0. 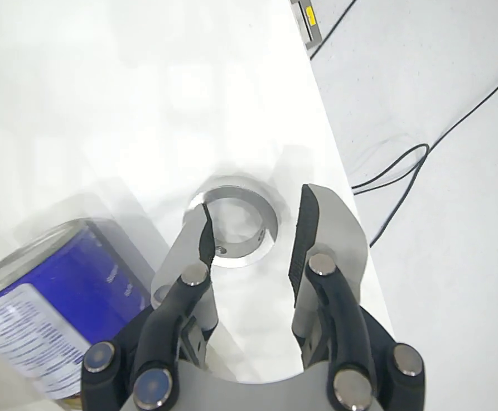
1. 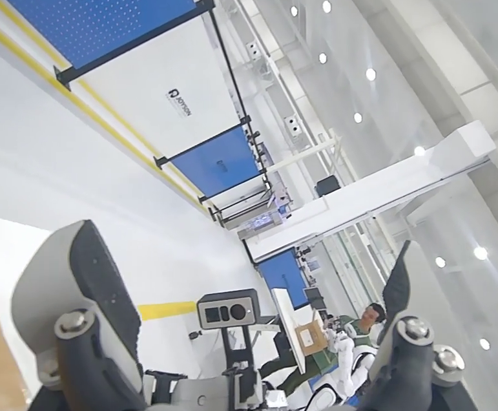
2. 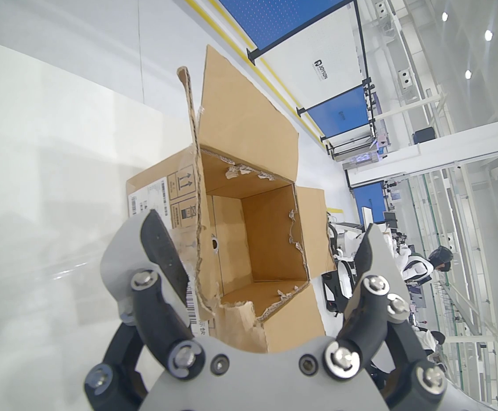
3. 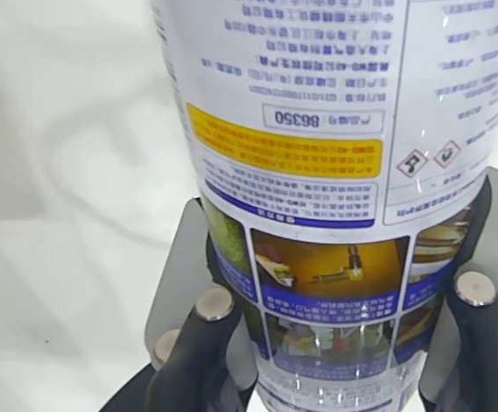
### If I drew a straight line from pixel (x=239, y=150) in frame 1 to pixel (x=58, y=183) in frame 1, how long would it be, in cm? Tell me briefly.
244.4 cm or so.

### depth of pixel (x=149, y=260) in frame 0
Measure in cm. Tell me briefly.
About 17.0 cm.

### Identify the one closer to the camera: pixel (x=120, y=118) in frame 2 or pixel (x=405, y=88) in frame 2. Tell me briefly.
Closer: pixel (x=120, y=118) in frame 2

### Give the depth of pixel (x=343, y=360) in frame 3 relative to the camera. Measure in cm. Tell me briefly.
Close to 9.6 cm.

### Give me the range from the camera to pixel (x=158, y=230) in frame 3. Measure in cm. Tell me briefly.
About 20.5 cm from the camera.

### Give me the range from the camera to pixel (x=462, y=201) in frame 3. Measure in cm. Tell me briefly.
I'd estimate 7.5 cm.

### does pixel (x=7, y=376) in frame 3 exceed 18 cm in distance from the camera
yep

